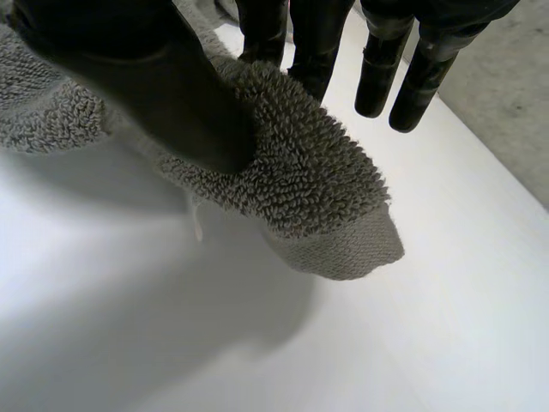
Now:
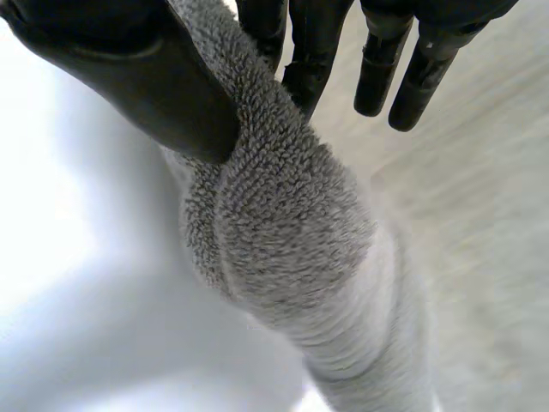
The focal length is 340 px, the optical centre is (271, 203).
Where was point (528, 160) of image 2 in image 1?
out of view
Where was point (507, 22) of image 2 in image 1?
out of view
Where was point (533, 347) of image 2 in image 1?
out of view
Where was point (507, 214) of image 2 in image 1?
out of view
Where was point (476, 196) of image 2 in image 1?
out of view
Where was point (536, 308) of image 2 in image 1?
out of view
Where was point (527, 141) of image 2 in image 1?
out of view
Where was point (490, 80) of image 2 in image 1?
out of view
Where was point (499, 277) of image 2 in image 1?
out of view
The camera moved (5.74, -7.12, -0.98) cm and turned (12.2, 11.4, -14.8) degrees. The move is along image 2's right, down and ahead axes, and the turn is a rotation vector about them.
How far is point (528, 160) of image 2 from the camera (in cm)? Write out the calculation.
Same point in image 1: out of view, so can't triangulate
Depth by eye ~ 56.5 cm
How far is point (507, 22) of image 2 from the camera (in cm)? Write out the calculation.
Same point in image 1: out of view, so can't triangulate
Depth by eye ~ 59.6 cm
